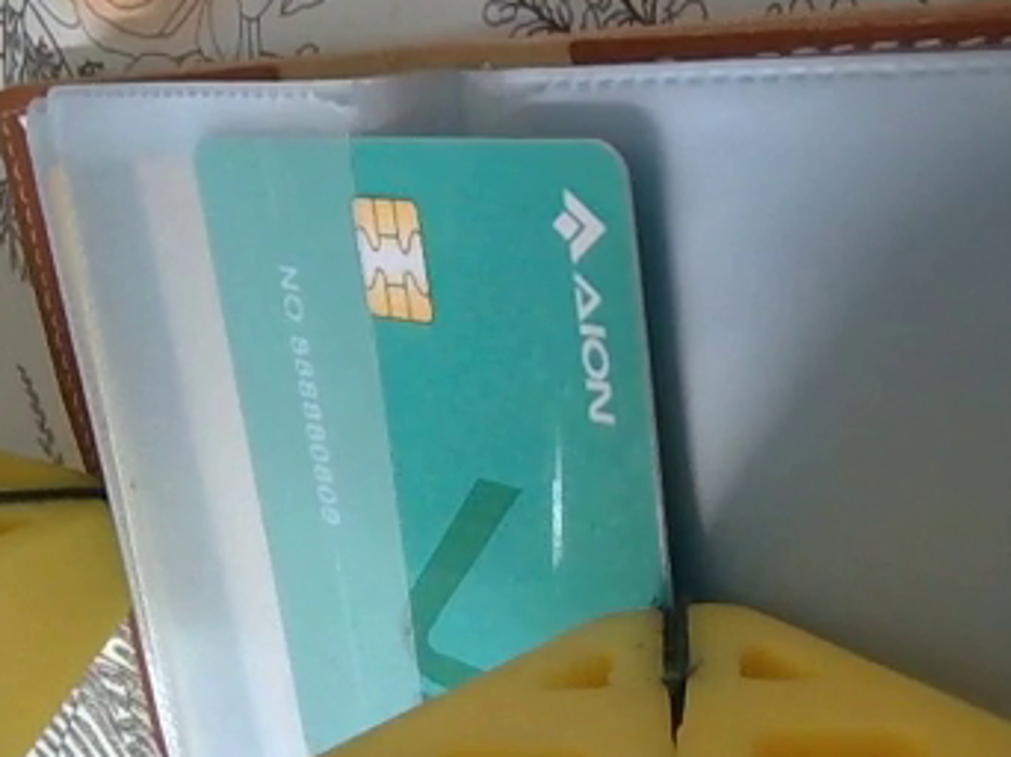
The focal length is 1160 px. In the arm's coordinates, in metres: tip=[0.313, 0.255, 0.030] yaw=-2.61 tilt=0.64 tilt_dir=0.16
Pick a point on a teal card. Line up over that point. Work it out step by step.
Teal card: at (477, 406)
Going straight down, the gripper lands at: (774, 577)
Offset right in the image ≈ -0.019 m
Offset up in the image ≈ 0.019 m
Image right, in the arm's axes = (cos(yaw), sin(yaw)) = (cos(-2.61), sin(-2.61)) = (-0.862, -0.507)
Image up, in the arm's axes = (-sin(yaw), cos(yaw)) = (0.507, -0.862)
Move = offset right × image right + offset up × image up = -0.019 × (-0.862, -0.507) + 0.019 × (0.507, -0.862) = (0.026, -0.007) m
Goal = tip + move = (0.313, 0.255) + (0.026, -0.007) = (0.339, 0.248) m
Distance to move = √(0.026² + (-0.007)²) = 0.027 m
Lined up to begin with (within 0.02 m)? 0.027 ≥ 0.02, so no
